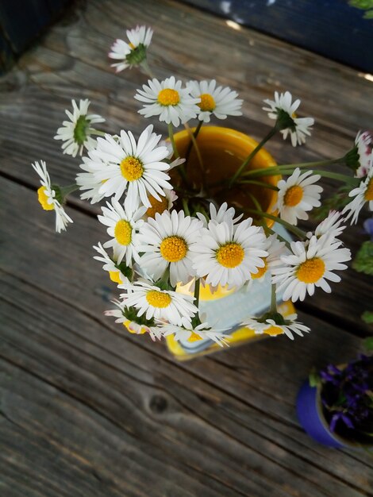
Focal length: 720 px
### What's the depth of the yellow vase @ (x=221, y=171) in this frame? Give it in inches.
11.1 inches.

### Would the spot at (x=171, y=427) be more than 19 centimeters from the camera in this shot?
Yes.

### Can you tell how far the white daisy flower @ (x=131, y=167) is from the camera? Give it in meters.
0.224 meters.

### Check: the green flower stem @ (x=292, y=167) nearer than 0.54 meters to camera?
Yes.

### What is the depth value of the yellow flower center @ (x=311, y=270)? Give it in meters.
0.227 meters.

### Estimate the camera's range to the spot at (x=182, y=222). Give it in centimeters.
21.8 centimeters.

